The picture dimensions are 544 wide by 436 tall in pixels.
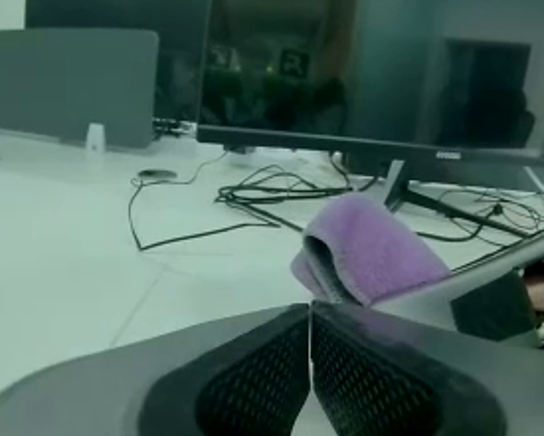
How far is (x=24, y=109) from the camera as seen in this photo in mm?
556

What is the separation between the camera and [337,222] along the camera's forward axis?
0.14 metres

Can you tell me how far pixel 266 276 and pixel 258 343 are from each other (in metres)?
0.18

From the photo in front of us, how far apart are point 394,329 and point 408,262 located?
50mm

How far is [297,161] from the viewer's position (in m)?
0.66

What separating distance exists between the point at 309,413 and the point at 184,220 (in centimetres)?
25.5

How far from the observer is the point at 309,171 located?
603 mm

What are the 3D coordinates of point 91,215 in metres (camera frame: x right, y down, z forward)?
(-0.210, 0.003, 0.329)

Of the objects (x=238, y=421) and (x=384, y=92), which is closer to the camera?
(x=238, y=421)

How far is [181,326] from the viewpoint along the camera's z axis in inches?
8.01

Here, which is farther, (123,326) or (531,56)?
(531,56)

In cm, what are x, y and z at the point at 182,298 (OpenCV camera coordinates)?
(-6.8, 6.3, 23.1)

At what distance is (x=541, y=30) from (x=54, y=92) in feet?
3.01

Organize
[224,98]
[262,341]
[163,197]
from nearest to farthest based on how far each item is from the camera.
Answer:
[262,341], [224,98], [163,197]

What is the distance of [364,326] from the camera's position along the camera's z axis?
9.7 cm

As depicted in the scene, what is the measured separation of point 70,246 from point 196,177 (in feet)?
0.88

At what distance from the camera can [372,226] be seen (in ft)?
0.46

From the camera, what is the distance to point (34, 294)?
20.0 centimetres

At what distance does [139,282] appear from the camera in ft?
0.79

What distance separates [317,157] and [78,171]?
19.01 inches

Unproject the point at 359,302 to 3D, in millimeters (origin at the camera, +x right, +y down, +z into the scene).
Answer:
(41, 42, 143)

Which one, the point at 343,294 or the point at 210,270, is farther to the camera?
the point at 210,270

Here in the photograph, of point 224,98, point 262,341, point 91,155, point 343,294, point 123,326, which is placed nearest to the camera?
point 262,341
